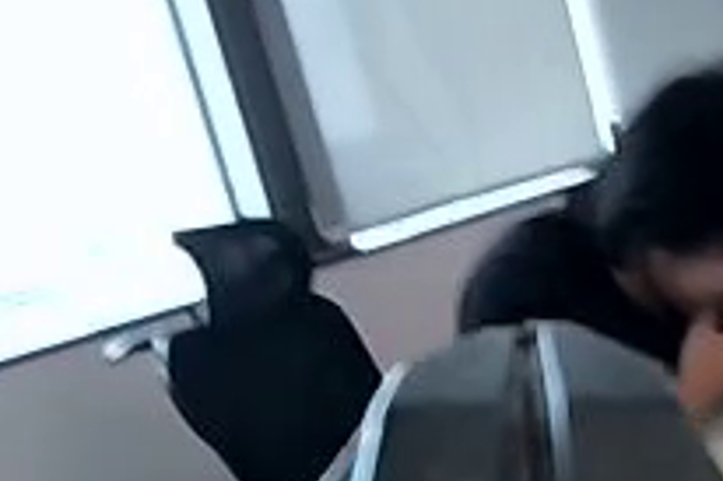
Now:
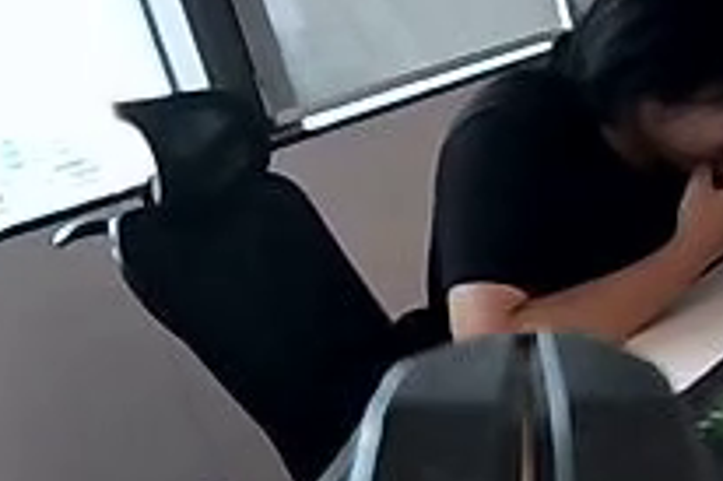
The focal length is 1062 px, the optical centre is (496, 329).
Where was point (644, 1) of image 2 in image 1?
[651, 161]
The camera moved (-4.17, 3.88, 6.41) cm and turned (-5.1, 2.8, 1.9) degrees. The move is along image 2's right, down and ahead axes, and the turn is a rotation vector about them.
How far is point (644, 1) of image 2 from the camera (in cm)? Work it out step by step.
In image 1: (651, 161)
Lens distortion: small
With the camera's turn undone = (651, 161) rotated by (5.1, -2.8, -1.9) degrees = (593, 59)
Parallax in y = 59 - 1 = 58 px
Pixels from centre = 59 - 329 = -270 px
Depth = (focal length * move down - pixels from centre * move ahead) / parallax = (1062 * 3.88 - (-270) * 6.41) / 58 = (4120.56 - (-1730.7)) / 58 = 5851.26 / 58 = 100.9 cm
